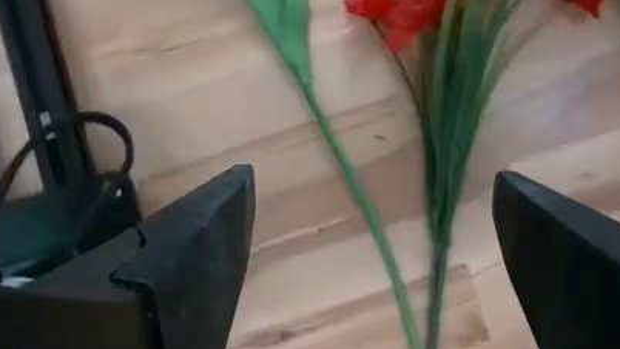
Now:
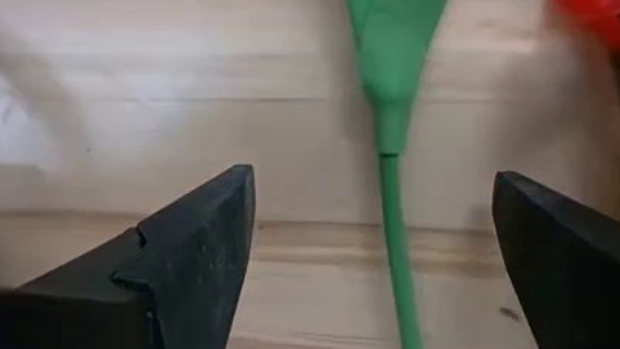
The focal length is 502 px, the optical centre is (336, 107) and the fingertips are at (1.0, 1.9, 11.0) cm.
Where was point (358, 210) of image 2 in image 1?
[303, 117]
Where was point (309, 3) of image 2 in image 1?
[256, 41]
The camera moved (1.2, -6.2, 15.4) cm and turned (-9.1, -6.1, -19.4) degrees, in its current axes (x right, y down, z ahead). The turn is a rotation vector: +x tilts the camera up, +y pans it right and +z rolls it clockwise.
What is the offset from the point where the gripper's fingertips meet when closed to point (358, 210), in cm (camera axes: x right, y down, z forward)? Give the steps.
Match in image 1: (303, 117)
Lens distortion: small
Corrected for the turn = (303, 117) rotated by (9.1, 6.1, 19.4) degrees = (368, 36)
Parallax in y = 36 - 210 = -174 px
Pixels from centre = 36 - 107 = -71 px
Depth = (focal length * move down - pixels from centre * move ahead) / parallax = (502 * (-6.2) - (-71) * 15.4) / (-174) = (-3112.4 - (-1093.4)) / (-174) = -2019 / (-174) = 11.6 cm
Right of the camera = (x - centre x) * depth / focal length = (358 - 336) * 11.6 / 502 = 0.5 cm
Down from the camera = (y - centre y) * depth / focal length = (210 - 107) * 11.6 / 502 = 2.4 cm
Offset = (right, down, depth) - fingertips = (0.5, 2.4, 11.6) - (1.0, 1.9, 11.0) = (-0.5, 0.5, 0.6) cm
If I closed now, would that point be between the fingertips? yes
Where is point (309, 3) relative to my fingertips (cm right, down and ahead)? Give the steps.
Match in image 1: (256, 41)
Lens distortion: small
Corrected for the turn = (256, 41) rotated by (9.1, 6.1, 19.4) degrees = (348, -55)
Parallax in y = -55 - 3 = -58 px
Pixels from centre = -55 - 107 = -162 px
Depth = (focal length * move down - pixels from centre * move ahead) / parallax = (502 * (-6.2) - (-162) * 15.4) / (-58) = (-3112.4 - (-2494.8)) / (-58) = -617.6 / (-58) = 10.6 cm
Right of the camera = (x - centre x) * depth / focal length = (309 - 336) * 10.6 / 502 = -0.6 cm
Down from the camera = (y - centre y) * depth / focal length = (3 - 107) * 10.6 / 502 = -2.2 cm
Offset = (right, down, depth) - fingertips = (-0.6, -2.2, 10.6) - (1.0, 1.9, 11.0) = (-1.6, -4.1, -0.4) cm
If I closed now, would that point be between the fingertips? no
